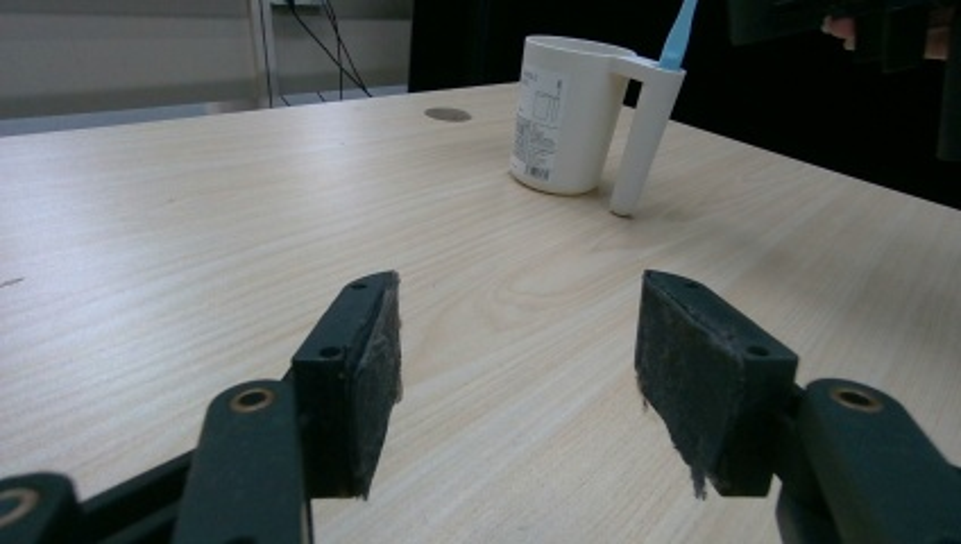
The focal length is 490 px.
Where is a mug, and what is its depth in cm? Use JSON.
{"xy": [579, 73], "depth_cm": 30.3}
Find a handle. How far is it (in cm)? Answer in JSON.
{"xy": [662, 80], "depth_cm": 28.2}
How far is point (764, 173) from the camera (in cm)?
45.8
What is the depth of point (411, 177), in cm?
35.2
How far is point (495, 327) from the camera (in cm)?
22.1
